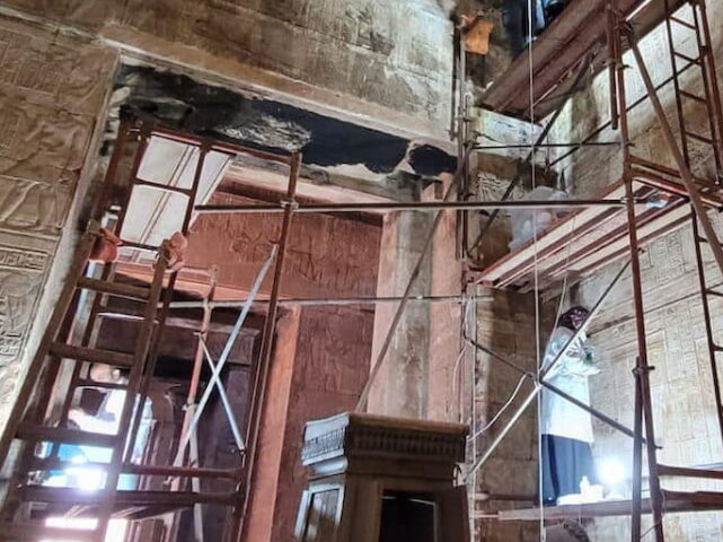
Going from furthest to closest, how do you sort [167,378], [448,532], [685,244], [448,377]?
[167,378], [448,377], [685,244], [448,532]

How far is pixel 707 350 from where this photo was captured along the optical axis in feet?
14.1

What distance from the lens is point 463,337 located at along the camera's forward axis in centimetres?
574

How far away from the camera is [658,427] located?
4.63m

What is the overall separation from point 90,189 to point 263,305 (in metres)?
3.87

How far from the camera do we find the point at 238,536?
131 inches

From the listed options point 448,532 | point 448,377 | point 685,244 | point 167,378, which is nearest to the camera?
point 448,532

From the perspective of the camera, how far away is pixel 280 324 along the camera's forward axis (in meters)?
10.3

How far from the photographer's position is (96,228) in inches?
157

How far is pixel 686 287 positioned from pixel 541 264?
114 cm

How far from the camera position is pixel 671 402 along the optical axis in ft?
14.9

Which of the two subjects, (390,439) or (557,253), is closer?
(390,439)

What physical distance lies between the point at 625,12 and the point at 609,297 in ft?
7.41

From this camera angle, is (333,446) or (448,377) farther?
(448,377)

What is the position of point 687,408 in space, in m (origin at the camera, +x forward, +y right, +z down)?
(4.41, 2.24, 0.95)

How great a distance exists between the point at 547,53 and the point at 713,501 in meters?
3.86

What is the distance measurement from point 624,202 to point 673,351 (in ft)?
4.70

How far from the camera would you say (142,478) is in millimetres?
9677

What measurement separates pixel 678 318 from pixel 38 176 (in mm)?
4551

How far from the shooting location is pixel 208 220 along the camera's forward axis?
882 centimetres

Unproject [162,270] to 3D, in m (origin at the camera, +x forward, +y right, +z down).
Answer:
(3.87, -1.02, -0.01)

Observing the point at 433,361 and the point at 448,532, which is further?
the point at 433,361

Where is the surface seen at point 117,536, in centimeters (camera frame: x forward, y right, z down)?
(1238, -389, 436)
